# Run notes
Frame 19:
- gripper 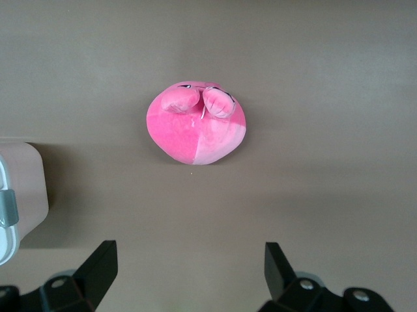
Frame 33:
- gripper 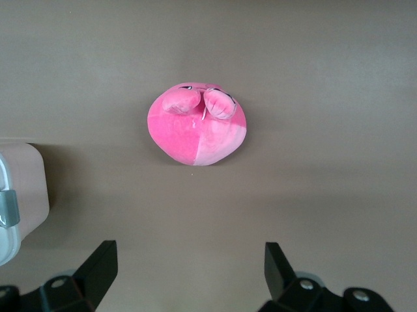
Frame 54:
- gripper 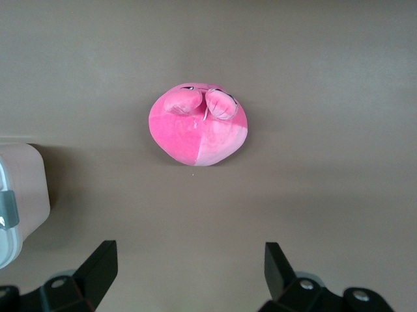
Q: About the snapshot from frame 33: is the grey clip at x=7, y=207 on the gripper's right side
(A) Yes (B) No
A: B
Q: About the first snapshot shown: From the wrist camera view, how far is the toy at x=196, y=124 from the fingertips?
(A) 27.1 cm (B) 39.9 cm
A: A
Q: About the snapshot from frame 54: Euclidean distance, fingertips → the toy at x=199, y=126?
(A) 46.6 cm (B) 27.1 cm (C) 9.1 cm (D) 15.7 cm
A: B
